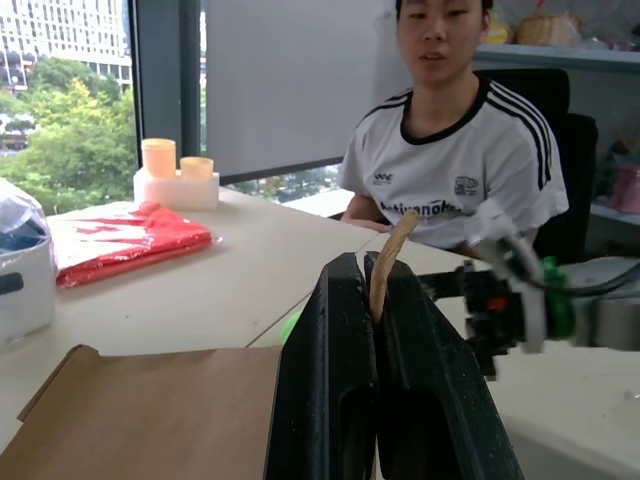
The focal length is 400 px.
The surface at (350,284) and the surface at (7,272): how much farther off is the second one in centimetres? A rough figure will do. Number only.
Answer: 26
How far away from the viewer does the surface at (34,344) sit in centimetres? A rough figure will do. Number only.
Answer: 37
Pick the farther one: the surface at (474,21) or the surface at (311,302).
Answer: surface at (474,21)
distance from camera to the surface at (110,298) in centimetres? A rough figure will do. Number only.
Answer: 45
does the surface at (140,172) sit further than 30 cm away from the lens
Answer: Yes.
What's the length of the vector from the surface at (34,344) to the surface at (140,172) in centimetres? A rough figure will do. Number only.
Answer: 42
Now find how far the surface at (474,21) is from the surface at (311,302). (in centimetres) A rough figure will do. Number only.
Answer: 80
